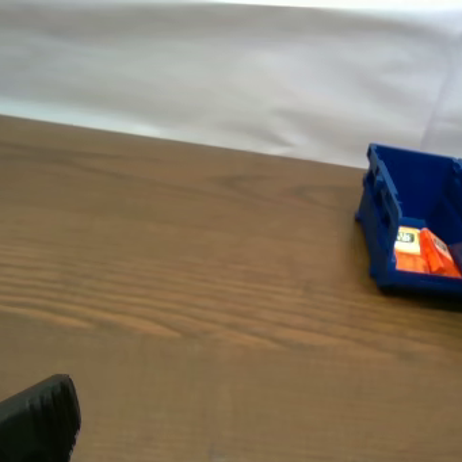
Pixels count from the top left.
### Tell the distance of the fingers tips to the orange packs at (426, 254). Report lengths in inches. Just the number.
13.0

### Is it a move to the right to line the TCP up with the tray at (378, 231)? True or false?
True.

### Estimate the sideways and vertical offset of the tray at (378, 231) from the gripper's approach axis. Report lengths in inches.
right 2.8, then down 3.7

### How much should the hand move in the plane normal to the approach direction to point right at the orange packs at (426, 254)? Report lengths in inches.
right 4.5, then down 4.4

